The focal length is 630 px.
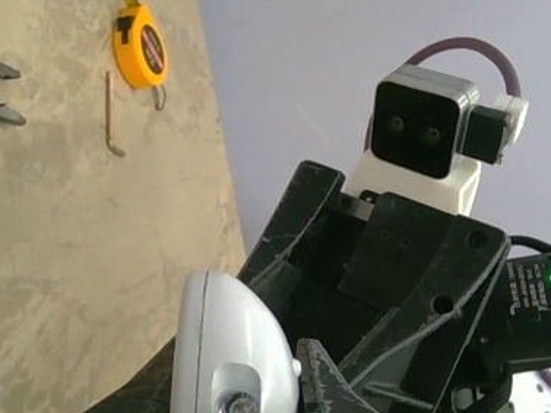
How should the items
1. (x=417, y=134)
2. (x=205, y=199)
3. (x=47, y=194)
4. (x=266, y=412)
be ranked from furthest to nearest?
(x=205, y=199) → (x=47, y=194) → (x=417, y=134) → (x=266, y=412)

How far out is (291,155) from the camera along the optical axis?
77.5 centimetres

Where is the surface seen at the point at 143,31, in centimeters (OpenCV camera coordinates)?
(-10.5, -13.9, 51.0)

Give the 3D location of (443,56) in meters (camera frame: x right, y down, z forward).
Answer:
(0.187, -0.166, 0.706)

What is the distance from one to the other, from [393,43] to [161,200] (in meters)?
0.339

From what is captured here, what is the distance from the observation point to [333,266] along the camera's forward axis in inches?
10.95

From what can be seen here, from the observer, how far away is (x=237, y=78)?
764 millimetres

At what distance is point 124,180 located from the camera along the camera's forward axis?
48.9 centimetres

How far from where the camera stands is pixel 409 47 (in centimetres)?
71.4

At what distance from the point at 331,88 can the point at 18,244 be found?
471mm

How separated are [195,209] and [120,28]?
190 millimetres

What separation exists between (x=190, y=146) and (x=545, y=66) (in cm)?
39.4

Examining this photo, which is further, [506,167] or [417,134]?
[506,167]

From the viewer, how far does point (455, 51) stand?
702 mm

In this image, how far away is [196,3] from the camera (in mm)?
697

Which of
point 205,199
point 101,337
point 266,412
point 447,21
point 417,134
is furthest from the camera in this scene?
point 447,21

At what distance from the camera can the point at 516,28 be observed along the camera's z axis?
2.248 feet

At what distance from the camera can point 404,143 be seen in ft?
0.948

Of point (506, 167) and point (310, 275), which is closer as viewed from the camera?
point (310, 275)

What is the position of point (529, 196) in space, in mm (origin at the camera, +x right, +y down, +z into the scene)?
(295, -11, 725)

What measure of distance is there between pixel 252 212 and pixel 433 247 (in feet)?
1.802

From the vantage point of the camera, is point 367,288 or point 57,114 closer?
point 367,288

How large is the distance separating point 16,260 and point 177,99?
295 mm
